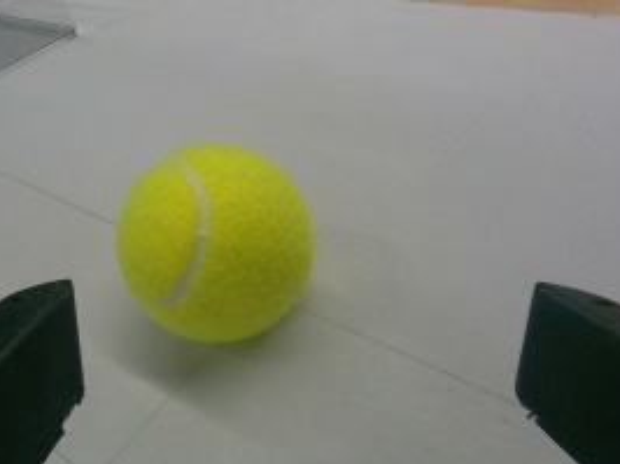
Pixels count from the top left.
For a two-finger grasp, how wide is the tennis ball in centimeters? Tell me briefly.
To fit around the tennis ball, the fingers should spread 6.2 cm.
